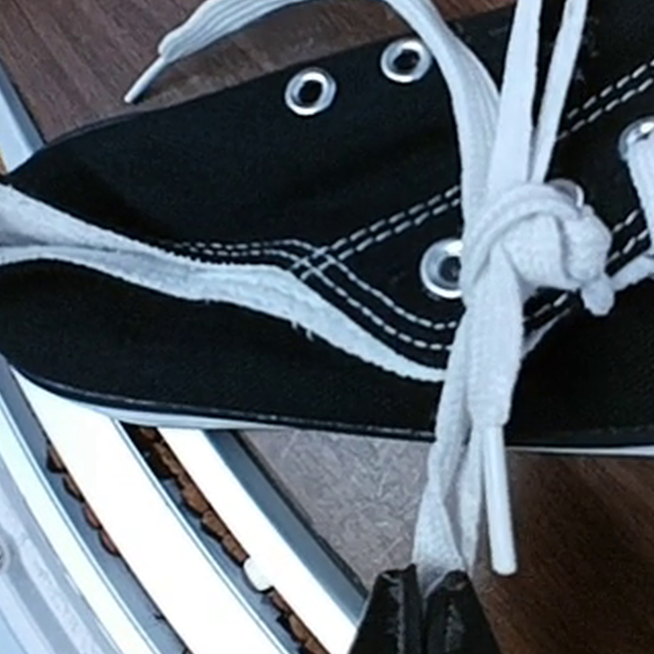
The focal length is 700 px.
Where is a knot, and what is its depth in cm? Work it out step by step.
Location: (542, 230)
Edges: (472, 233), (608, 252)
Size in the image = √((608 - 472)² + (252 - 233)²) = 137 px
Real size ≈ 1.8 cm
Depth = focal length · real size / size in the image = 700 · 1.8 / 137 = 9.2 cm
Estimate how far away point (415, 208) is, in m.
0.106
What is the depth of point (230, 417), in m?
0.115
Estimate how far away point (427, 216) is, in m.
0.104
